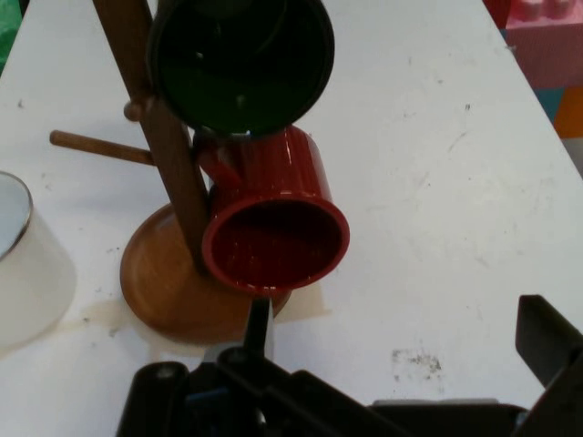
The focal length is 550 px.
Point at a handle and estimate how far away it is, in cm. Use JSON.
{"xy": [213, 157], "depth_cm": 34.3}
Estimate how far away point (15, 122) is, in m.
0.62
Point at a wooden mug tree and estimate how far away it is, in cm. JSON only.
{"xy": [170, 291], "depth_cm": 44.2}
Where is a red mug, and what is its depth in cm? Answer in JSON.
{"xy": [278, 234], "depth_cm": 43.6}
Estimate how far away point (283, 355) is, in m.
0.41
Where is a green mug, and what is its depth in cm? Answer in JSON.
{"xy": [240, 67], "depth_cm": 33.8}
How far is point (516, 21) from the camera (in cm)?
105.3
